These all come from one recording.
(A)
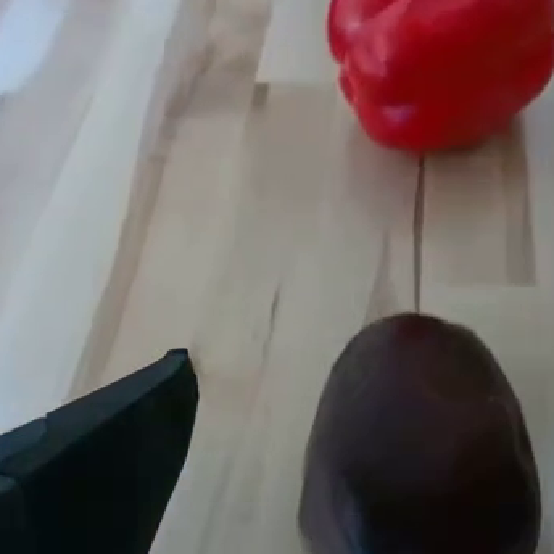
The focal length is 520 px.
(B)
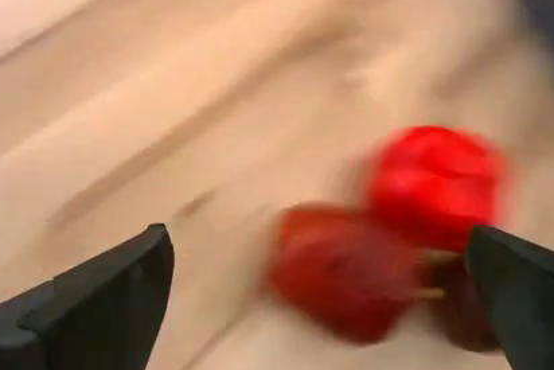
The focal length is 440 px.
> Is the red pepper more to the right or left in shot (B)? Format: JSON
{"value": "right"}
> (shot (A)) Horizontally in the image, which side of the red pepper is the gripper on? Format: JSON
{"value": "left"}
